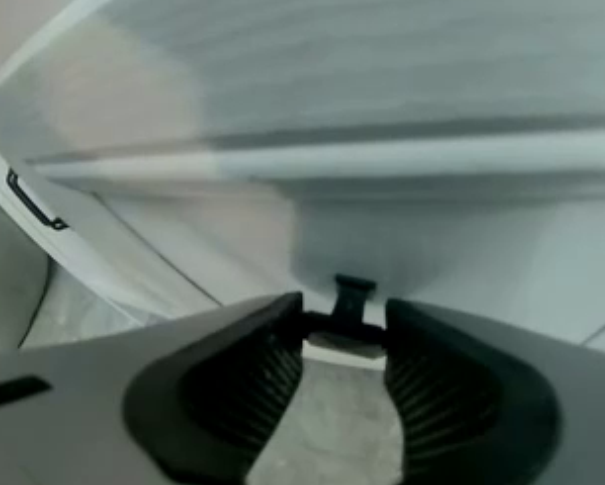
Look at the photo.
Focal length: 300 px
[INFO] the surface at (370, 430) depth: 58.3 cm.
[INFO] measured distance the surface at (121, 313) to the surface at (97, 319): 11.5 cm.
[INFO] the surface at (129, 323) depth (from camera): 91.4 cm.
